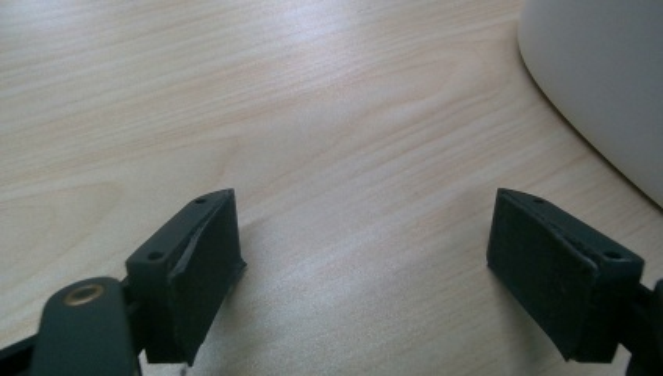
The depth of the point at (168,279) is 62 millimetres.
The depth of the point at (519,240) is 82 millimetres.
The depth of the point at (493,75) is 155 millimetres.
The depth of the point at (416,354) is 100 millimetres.
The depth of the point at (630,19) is 106 millimetres.
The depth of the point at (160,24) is 169 millimetres.
